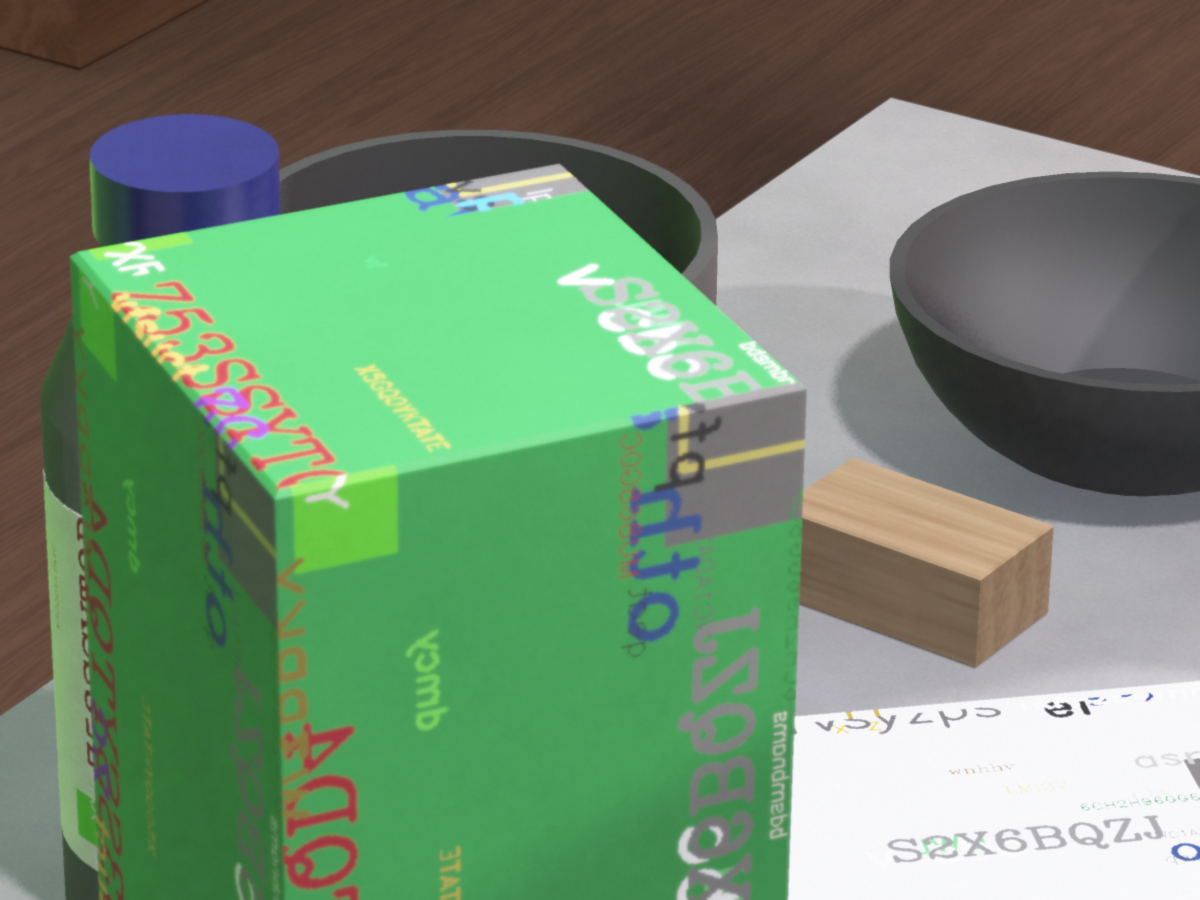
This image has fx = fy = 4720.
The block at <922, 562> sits 88.2 centimetres from the camera.
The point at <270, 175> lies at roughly 74.6 centimetres from the camera.
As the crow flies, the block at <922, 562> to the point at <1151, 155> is 170.7 centimetres.
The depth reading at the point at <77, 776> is 78.8 centimetres.
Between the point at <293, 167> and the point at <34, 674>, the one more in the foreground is the point at <293, 167>.
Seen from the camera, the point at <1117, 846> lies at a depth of 80.7 centimetres.
